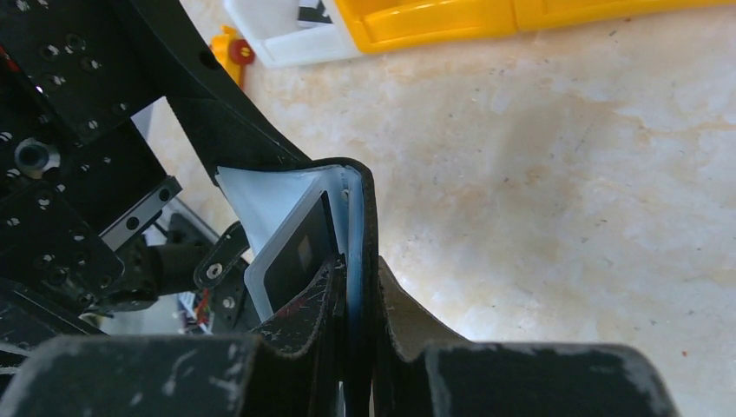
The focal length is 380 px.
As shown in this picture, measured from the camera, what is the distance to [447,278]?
0.28 m

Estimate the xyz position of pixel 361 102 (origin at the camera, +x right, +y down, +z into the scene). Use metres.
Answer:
(-0.006, -0.096, 0.332)

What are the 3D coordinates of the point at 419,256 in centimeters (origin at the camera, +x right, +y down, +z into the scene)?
(4.1, 3.6, 29.7)

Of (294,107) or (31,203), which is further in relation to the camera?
(294,107)

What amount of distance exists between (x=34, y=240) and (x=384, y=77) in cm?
25.9

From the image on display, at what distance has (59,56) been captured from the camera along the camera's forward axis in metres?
0.13

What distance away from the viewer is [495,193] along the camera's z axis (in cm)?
25.9

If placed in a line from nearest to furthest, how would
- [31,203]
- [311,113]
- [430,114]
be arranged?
[31,203] < [430,114] < [311,113]

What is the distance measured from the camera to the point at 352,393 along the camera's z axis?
0.290ft

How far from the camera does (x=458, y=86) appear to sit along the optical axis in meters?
0.28

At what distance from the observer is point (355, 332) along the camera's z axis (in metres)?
0.09

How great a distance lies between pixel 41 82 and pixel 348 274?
4.86 inches

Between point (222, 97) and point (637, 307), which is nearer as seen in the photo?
point (222, 97)

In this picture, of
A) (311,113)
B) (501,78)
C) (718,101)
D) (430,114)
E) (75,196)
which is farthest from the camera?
(311,113)

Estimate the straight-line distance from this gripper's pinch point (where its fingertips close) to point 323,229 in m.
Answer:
0.02

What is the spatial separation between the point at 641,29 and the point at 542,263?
0.14m

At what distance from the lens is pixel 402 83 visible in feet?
1.00

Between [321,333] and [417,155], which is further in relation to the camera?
[417,155]

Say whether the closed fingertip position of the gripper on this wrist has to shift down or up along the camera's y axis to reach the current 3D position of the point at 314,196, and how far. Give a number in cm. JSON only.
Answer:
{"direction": "up", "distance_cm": 2.6}

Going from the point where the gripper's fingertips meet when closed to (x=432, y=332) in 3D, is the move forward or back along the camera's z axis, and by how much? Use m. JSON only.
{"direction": "back", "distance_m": 0.073}

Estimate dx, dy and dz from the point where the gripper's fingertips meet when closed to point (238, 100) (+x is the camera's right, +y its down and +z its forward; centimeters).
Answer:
(-4.9, -6.6, 0.4)

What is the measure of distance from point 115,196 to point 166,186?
22mm

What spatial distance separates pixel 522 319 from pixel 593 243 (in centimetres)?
6.7

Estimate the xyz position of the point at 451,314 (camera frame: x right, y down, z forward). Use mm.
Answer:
(63, 78, 281)

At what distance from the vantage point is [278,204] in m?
0.17

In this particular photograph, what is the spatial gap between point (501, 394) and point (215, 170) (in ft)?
0.58

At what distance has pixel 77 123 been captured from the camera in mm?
137
